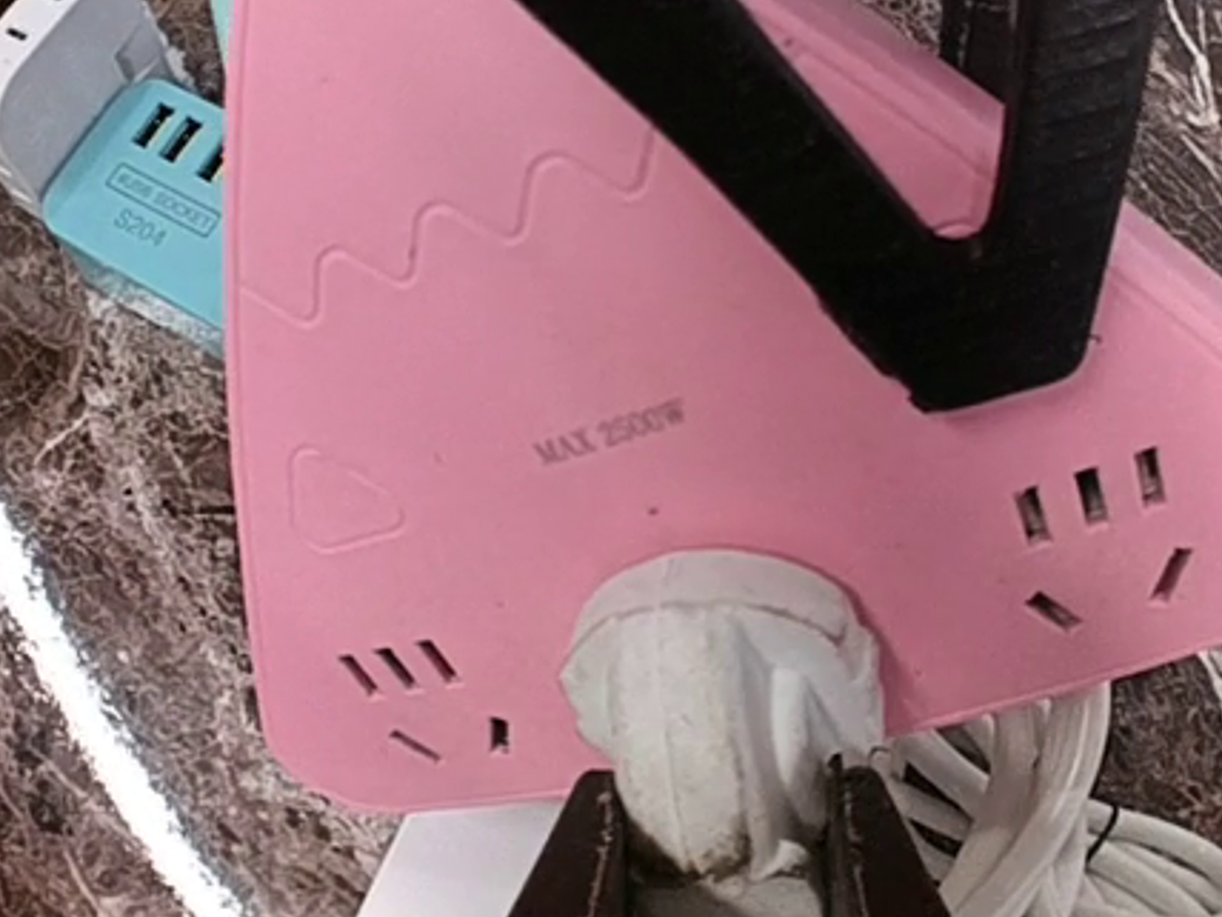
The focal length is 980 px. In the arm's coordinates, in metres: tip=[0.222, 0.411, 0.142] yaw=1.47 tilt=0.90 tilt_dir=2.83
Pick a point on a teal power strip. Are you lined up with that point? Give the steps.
Teal power strip: pixel (135, 198)
Going straight down, the gripper lands at: (730, 812)
Gap right in the image: about -0.119 m
Gap up in the image: about 0.118 m
Image right, in the arm's axes = (cos(yaw), sin(yaw)) = (cos(1.47), sin(1.47)) = (0.101, 0.995)
Image up, in the arm's axes = (-sin(yaw), cos(yaw)) = (-0.995, 0.101)
Move = gap right * image right + gap up * image up = -0.119 * (0.101, 0.995) + 0.118 * (-0.995, 0.101) = (-0.129, -0.106) m
Target = tip + move = (0.222, 0.411) + (-0.129, -0.106) = (0.093, 0.305) m
Length of the move = sqrt((-0.129)^2 + (-0.106)^2) = 0.167 m
Lined up (within 0.02 m)? 0.167 >= 0.02, so no
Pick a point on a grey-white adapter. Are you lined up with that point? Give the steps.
Grey-white adapter: pixel (78, 35)
Going straight down, the gripper lands at: (730, 812)
Gap right in the image: about -0.137 m
Gap up in the image: about 0.146 m
Image right, in the arm's axes = (cos(yaw), sin(yaw)) = (cos(1.47), sin(1.47)) = (0.101, 0.995)
Image up, in the arm's axes = (-sin(yaw), cos(yaw)) = (-0.995, 0.101)
Move = gap right * image right + gap up * image up = -0.137 * (0.101, 0.995) + 0.146 * (-0.995, 0.101) = (-0.159, -0.122) m
Target = tip + move = (0.222, 0.411) + (-0.159, -0.122) = (0.063, 0.289) m
Length of the move = sqrt((-0.159)^2 + (-0.122)^2) = 0.200 m
Lined up (within 0.02 m)? 0.200 >= 0.02, so no
